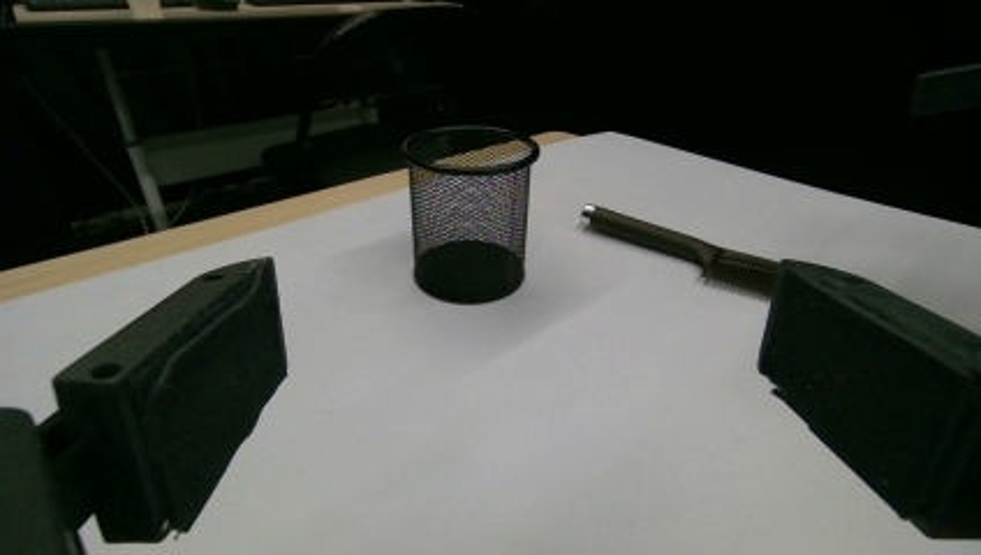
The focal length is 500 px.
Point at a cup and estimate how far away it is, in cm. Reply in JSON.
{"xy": [484, 206], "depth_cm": 31.0}
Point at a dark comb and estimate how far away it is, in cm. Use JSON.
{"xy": [736, 271], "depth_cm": 37.4}
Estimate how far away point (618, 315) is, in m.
0.341
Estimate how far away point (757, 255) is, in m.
0.416
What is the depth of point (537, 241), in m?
0.429
